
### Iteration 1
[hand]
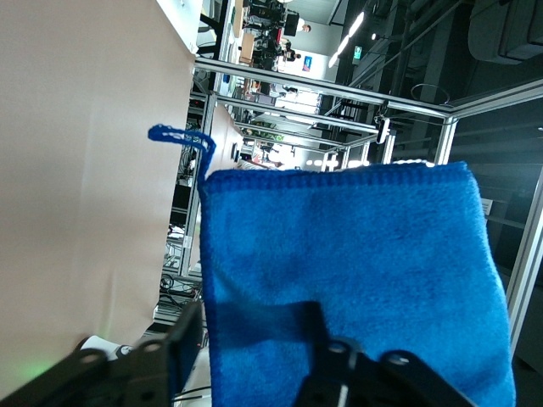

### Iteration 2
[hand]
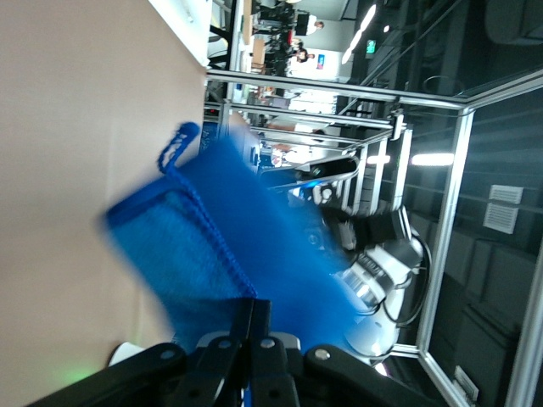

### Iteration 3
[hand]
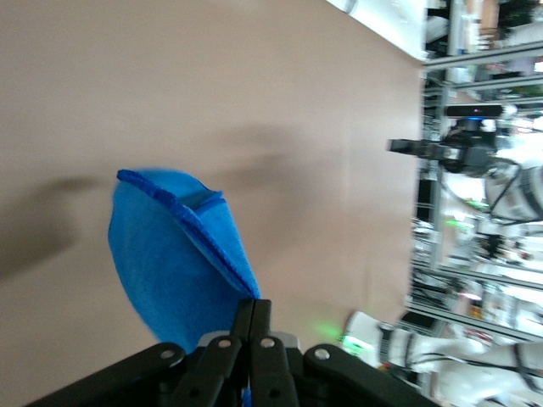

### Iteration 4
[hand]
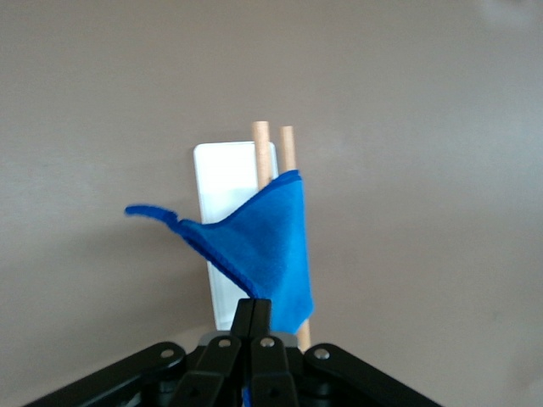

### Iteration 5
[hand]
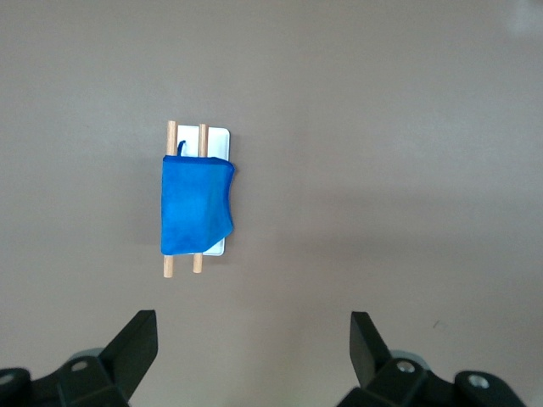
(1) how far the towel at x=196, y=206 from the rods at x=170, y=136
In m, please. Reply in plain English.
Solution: Looks like 0.113 m.
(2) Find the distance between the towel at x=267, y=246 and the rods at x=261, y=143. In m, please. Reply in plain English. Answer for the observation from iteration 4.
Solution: About 0.127 m.
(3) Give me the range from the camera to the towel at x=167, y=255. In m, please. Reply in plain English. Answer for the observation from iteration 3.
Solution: 0.187 m or so.
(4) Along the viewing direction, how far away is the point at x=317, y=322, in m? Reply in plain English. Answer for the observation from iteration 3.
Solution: Estimated at 0.945 m.
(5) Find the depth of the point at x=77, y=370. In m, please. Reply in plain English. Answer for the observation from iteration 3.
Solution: The point at x=77, y=370 sits about 0.434 m away.
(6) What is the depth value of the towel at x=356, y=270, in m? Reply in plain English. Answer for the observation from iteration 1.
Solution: 0.144 m.
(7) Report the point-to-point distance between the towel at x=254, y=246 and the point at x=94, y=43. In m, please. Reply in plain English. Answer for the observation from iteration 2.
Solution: I get 0.672 m.
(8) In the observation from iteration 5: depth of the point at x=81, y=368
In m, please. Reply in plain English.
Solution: It's roughly 0.107 m from the lens.
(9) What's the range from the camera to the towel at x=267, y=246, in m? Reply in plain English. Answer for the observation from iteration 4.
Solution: 0.207 m, roughly.
